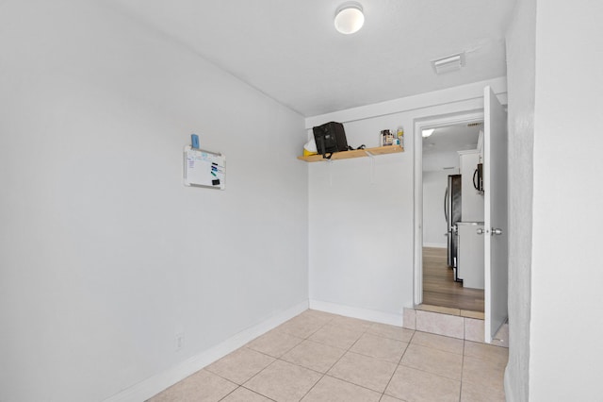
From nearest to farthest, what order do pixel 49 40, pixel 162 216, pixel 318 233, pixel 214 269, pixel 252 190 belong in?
pixel 49 40 → pixel 162 216 → pixel 214 269 → pixel 252 190 → pixel 318 233

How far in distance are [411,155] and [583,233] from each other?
6.72 ft

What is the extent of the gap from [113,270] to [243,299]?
47.0 inches

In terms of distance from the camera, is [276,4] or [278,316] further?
[278,316]

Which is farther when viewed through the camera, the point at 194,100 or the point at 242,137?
the point at 242,137

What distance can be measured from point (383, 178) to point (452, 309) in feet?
4.82

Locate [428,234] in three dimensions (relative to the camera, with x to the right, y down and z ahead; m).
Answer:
(3.78, 1.00, 8.62)

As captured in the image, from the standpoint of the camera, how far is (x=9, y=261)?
4.28 ft

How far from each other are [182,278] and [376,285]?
206cm

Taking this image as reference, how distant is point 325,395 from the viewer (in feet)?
6.11

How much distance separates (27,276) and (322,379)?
1.83 m

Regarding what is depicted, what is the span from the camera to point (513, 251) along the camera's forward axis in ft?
5.48

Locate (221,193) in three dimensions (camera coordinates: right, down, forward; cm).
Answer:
(-66, -6, 241)

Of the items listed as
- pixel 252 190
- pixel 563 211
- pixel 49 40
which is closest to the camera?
pixel 563 211

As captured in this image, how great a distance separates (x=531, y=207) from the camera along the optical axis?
4.01ft

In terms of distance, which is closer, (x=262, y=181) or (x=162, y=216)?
(x=162, y=216)

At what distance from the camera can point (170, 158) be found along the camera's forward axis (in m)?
2.01

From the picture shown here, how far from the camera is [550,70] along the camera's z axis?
1.14 meters

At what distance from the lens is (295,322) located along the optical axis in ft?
10.3

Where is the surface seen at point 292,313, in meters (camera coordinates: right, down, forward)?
(-0.10, 1.27, 3.26)

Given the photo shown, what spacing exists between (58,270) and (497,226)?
283 centimetres

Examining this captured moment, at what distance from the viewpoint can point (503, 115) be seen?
7.77 feet

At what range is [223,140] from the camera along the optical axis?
244cm
